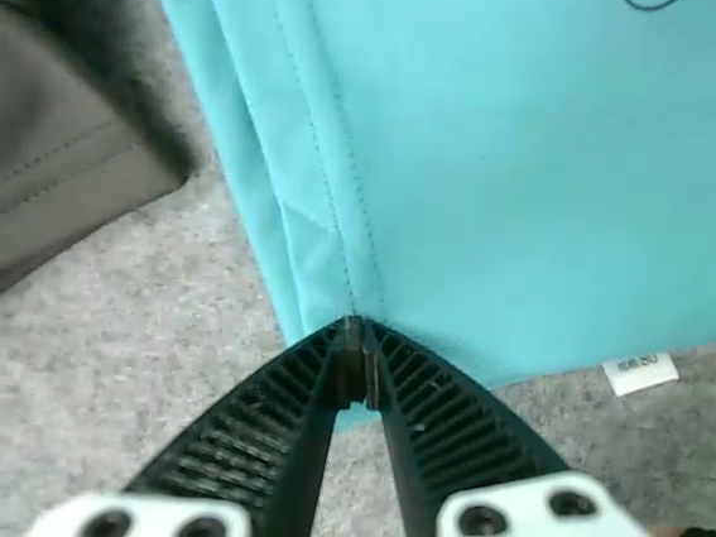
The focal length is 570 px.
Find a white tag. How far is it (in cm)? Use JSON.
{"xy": [638, 374], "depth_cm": 14.1}
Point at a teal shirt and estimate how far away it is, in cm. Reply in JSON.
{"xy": [505, 157], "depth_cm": 11.5}
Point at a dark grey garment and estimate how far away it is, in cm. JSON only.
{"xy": [63, 183], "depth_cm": 12.2}
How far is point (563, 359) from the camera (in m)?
0.125
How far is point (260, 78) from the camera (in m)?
0.109
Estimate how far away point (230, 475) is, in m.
0.081
